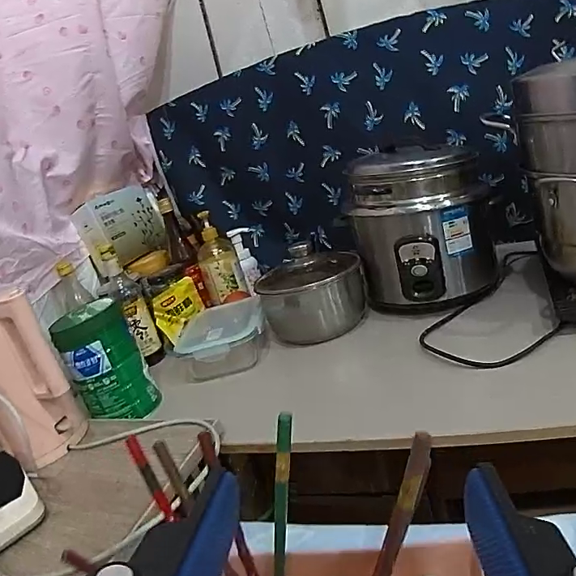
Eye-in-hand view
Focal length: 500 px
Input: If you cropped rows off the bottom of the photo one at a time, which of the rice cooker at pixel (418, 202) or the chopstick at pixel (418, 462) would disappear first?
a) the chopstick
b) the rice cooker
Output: a)
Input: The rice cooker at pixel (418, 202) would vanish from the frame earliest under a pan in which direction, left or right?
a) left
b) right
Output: a)
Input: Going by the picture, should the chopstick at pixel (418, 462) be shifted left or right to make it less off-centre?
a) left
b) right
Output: a)
